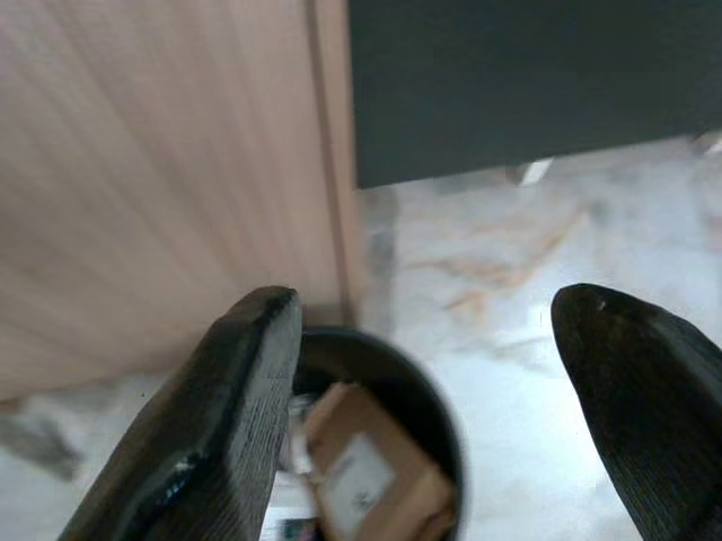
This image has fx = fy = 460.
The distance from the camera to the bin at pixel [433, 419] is 47.9 cm.
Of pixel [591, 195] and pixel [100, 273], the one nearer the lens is pixel [100, 273].
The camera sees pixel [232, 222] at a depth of 32.2 cm.
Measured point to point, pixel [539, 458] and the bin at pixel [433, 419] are 33.2 cm apart.
